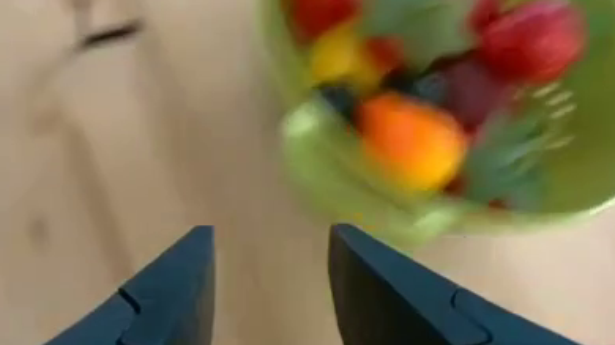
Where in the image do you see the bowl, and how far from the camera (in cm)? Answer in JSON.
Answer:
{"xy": [473, 59], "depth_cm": 19.8}

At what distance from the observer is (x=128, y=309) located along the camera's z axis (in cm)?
6.7

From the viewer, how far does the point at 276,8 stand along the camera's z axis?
18.3 cm

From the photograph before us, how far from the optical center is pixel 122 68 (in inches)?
14.77

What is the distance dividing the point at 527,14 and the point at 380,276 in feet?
0.482

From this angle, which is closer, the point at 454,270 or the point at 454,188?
the point at 454,188

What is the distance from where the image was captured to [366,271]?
0.093 meters

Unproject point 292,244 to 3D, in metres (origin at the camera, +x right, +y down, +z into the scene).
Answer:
(-0.012, 0.051, 0.366)

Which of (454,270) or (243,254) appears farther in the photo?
(243,254)

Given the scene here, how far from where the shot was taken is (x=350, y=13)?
7.66 inches

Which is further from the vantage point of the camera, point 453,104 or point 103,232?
point 103,232

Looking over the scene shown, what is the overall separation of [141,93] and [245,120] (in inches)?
6.94

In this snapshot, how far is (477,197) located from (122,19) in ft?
1.066

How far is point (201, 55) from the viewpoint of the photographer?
0.766 ft

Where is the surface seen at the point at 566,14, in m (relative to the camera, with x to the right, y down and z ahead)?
(0.092, -0.057, 0.198)

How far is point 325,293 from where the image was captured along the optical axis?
361 millimetres

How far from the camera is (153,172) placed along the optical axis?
353mm
